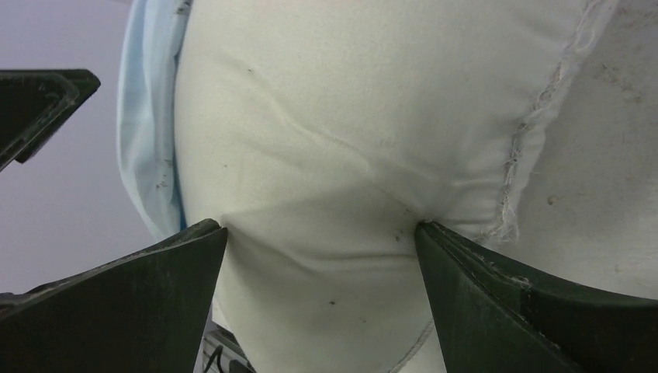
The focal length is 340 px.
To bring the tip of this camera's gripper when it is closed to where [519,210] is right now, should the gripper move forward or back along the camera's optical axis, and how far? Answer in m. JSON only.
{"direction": "forward", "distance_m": 0.060}

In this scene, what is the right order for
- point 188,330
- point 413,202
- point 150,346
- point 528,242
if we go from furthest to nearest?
point 528,242
point 413,202
point 188,330
point 150,346

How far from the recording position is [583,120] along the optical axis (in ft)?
0.603

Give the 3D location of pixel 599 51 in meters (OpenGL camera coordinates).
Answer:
(0.148, 0.072, -0.180)

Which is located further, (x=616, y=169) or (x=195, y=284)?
(x=616, y=169)

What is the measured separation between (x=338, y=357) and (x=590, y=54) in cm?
20.8

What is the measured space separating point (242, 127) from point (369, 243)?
70mm

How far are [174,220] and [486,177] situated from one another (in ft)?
0.549

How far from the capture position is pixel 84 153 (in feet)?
2.163

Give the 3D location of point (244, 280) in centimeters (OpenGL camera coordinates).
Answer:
(-3.7, -4.3, -15.2)

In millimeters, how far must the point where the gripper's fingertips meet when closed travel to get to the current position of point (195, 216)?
64

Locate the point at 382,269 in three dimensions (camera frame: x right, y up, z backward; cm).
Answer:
(2.3, -3.5, -14.1)

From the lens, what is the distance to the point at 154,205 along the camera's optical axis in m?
0.194

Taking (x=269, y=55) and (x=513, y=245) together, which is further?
(x=513, y=245)

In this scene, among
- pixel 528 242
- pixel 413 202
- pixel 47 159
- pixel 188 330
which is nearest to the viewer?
pixel 188 330

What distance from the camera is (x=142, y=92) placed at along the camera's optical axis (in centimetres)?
18.4

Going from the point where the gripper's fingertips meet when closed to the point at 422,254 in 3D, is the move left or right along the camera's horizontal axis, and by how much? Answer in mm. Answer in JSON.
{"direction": "right", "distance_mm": 44}

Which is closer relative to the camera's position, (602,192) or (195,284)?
(195,284)

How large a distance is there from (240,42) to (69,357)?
117mm

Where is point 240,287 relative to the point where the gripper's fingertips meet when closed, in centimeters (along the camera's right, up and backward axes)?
(-3.7, -2.9, -0.5)

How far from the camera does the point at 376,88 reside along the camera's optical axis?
0.120 meters

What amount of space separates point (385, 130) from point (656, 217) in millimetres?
142

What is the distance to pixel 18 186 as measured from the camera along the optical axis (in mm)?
606

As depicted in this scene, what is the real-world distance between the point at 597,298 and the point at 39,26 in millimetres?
836

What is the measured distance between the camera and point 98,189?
663 mm

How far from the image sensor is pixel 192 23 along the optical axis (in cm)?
15.6

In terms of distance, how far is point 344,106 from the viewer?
0.123 meters
